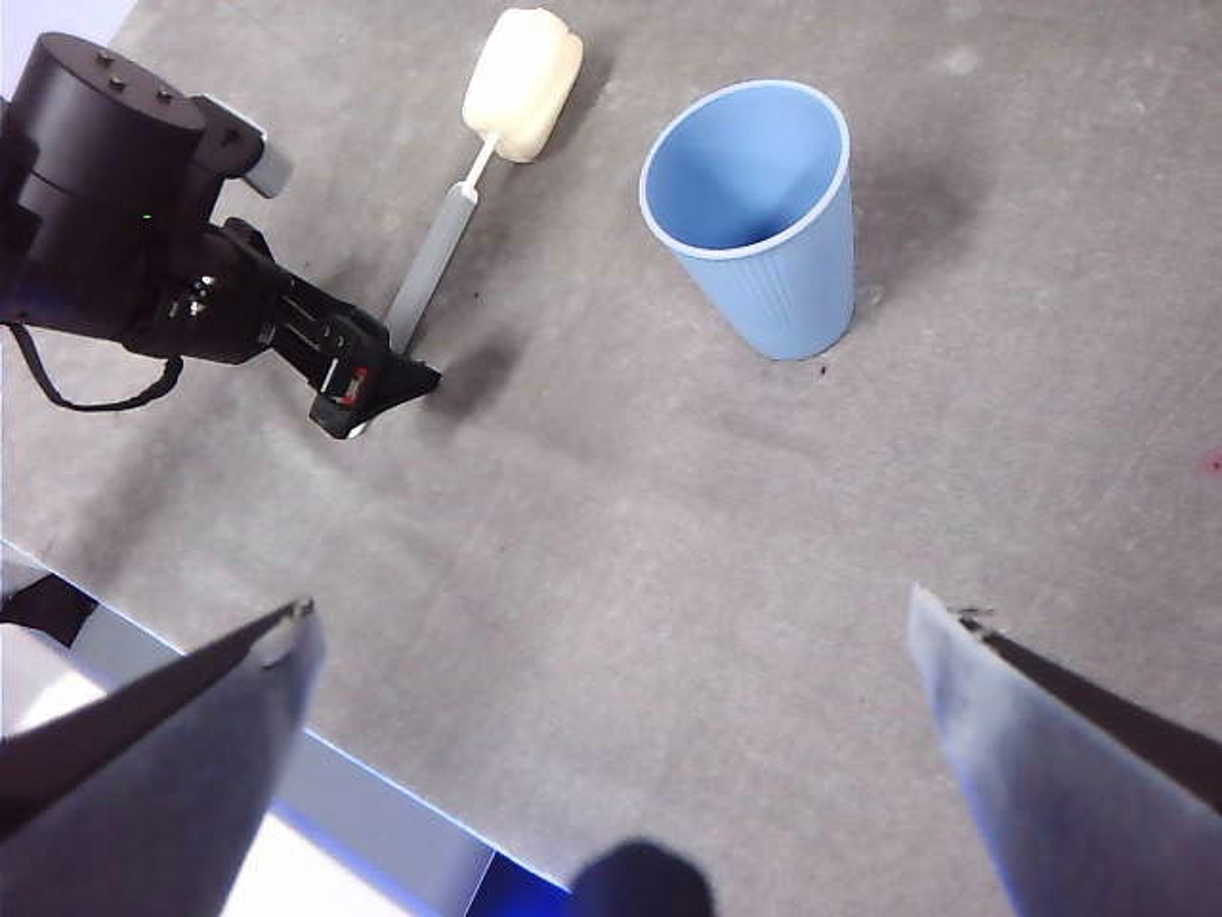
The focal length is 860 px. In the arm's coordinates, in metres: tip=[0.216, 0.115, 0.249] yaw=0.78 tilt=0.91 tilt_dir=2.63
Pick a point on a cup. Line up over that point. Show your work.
Cup: at (745, 176)
Spot straight below the gripper: (829, 802)
Offset right in the picture ≈ 0.001 m
Offset up in the picture ≈ 0.247 m
Picture right, in the arm's axes = (cos(yaw), sin(yaw)) = (cos(0.78), sin(0.78)) = (0.711, 0.703)
Picture up, in the arm's axes = (-sin(yaw), cos(yaw)) = (-0.703, 0.711)
Move = offset right × picture right + offset up × picture up = 0.001 × (0.711, 0.703) + 0.247 × (-0.703, 0.711) = (-0.173, 0.176) m
Goal = tip + move = (0.216, 0.115) + (-0.173, 0.176) = (0.043, 0.291) m
Distance to move = √((-0.173)² + 0.176²) = 0.247 m
Lined up before the move (within 0.02 m)? 0.247 ≥ 0.02, so no
